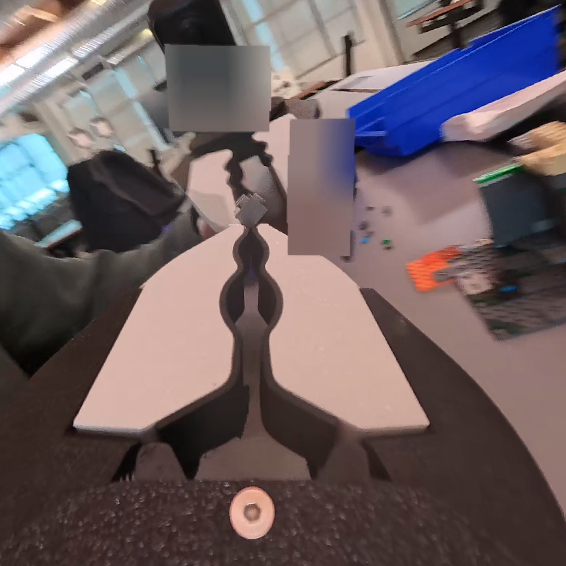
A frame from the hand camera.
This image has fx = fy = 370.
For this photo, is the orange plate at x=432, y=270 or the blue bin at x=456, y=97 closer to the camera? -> orange plate
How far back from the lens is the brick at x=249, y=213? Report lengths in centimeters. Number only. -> 14.5
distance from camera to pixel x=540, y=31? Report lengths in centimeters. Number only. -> 56.1
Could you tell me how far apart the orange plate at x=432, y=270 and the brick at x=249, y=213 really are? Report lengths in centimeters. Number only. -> 26.6
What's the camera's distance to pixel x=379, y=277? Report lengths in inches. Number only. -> 15.7
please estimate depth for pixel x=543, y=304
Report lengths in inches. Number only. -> 10.9
